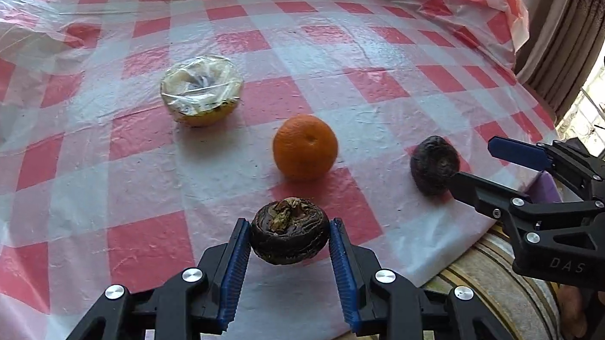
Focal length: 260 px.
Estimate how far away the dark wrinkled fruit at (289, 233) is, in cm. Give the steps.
Actual span ≈ 3.0 cm
Edge pixels: (289, 197), (289, 263)
Span in the image = 263 - 197 = 66 px
Depth = focal length · actual span / span in the image = 260 · 3.0 / 66 = 11.8 cm
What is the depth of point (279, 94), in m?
0.23
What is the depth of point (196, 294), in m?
0.07
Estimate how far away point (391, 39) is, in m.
0.34
